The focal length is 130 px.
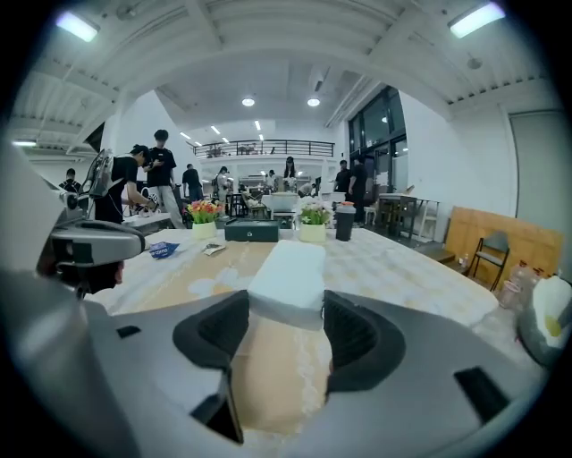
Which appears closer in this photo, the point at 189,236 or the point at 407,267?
the point at 407,267

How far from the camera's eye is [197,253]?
435 millimetres

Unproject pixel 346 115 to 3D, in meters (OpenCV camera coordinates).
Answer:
(2.751, -4.833, 4.685)

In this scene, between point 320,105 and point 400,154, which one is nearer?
point 400,154

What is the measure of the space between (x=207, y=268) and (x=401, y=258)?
636mm

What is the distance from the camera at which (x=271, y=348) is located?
0.149m

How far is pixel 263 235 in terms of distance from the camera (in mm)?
565

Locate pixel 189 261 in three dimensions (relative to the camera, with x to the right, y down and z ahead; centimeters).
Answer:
(-30.1, 11.8, 37.2)

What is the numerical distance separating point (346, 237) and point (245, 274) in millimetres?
462

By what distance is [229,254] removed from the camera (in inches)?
17.37

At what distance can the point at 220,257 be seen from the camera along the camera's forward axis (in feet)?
1.368

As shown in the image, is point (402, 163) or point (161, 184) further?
point (402, 163)

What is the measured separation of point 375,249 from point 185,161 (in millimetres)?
5052

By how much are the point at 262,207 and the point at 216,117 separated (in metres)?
6.753

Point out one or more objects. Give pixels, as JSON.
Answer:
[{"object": "white rectangular block", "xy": [289, 274]}]

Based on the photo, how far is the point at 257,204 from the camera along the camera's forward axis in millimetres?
2180

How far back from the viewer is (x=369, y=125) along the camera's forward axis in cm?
391.9

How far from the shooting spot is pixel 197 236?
1.939ft
